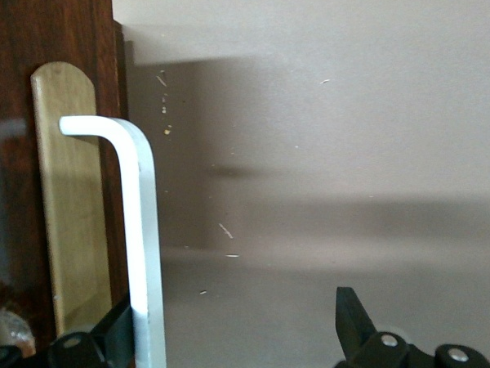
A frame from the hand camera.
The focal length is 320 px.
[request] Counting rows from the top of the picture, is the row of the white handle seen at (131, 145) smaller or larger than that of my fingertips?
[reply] Smaller
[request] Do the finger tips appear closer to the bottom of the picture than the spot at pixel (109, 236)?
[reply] Yes
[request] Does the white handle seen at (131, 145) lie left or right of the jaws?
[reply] Left
